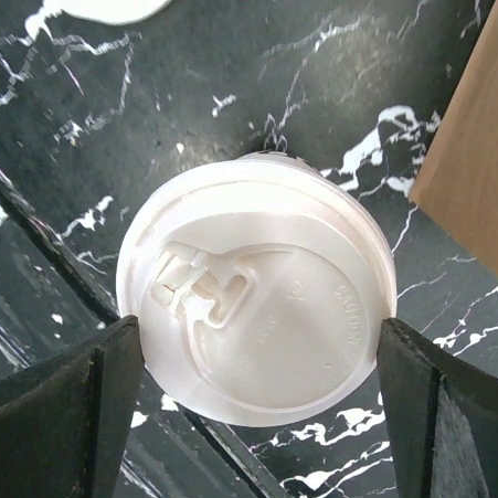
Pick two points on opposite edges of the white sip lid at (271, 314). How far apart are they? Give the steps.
Real size: about 8.6 cm
Edge pixels: (198, 168), (320, 411)
Size in the image = sqrt((320 - 198)^2 + (411 - 168)^2) = 272 px
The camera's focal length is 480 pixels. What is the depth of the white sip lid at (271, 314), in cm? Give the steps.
Distance from the camera = focal length * real size / size in the image = 480 * 8.6 / 272 = 15.2 cm
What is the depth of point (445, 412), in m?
0.085
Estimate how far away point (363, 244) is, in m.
0.140
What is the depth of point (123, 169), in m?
0.282
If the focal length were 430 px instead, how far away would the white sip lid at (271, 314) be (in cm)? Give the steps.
Distance from the camera = focal length * real size / size in the image = 430 * 8.6 / 272 = 13.6 cm
